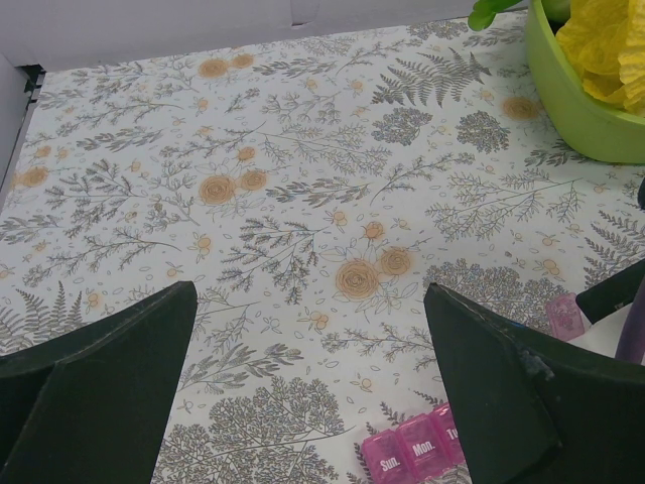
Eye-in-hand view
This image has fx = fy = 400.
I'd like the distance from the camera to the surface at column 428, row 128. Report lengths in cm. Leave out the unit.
45.0
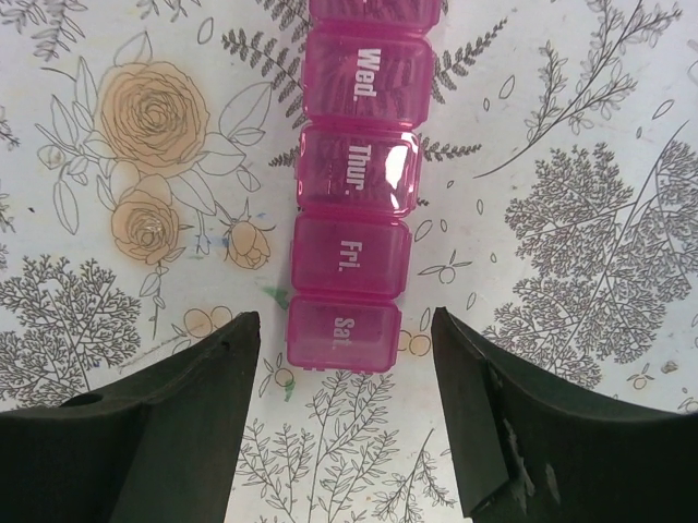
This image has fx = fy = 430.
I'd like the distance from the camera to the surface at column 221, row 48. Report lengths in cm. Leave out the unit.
14.9
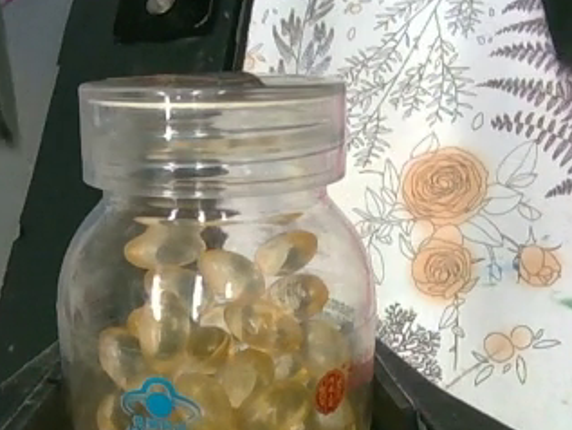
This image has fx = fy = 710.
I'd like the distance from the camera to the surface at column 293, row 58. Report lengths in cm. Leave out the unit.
39.8
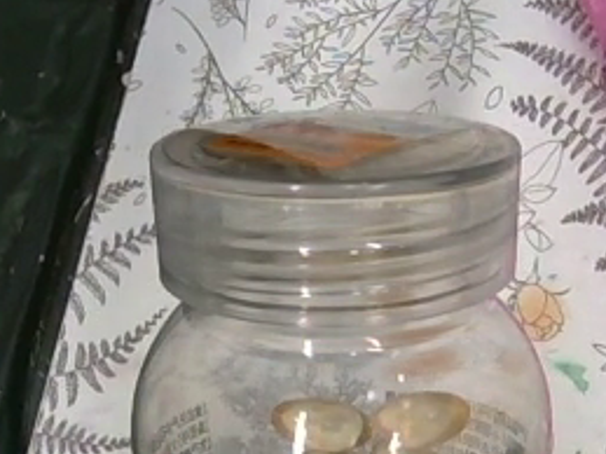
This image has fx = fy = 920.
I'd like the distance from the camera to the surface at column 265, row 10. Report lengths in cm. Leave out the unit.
34.4
